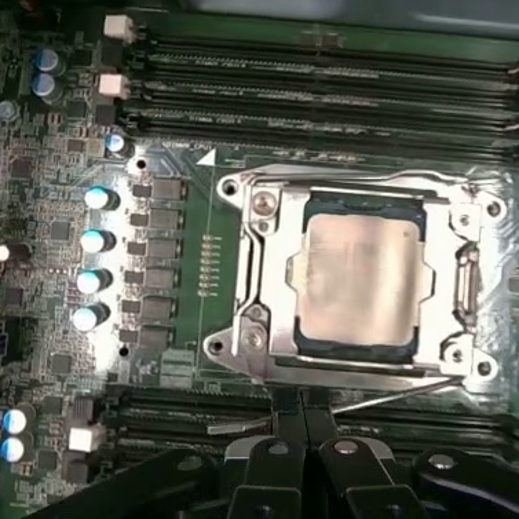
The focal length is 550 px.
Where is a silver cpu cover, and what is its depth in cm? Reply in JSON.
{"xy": [346, 288], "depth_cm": 18.5}
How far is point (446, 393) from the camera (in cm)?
18.9
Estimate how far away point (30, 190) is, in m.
0.193
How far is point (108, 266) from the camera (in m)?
0.192
